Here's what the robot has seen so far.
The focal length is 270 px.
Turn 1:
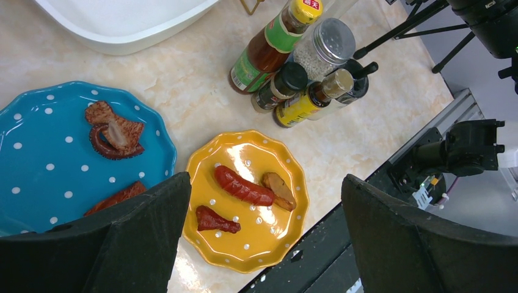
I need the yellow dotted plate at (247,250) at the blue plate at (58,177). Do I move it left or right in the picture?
Left

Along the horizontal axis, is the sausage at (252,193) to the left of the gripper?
Yep

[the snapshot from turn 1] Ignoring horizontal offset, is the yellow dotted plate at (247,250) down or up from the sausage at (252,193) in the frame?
Down

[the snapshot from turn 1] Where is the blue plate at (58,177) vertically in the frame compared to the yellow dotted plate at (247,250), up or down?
Up

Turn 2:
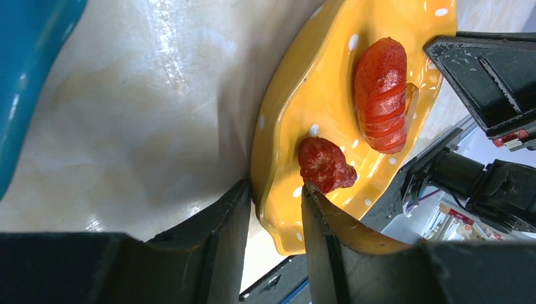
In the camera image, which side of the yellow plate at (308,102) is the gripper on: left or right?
Left

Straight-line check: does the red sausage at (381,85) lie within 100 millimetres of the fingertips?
Yep

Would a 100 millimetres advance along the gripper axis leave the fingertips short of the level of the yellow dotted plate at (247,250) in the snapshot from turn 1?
Nope

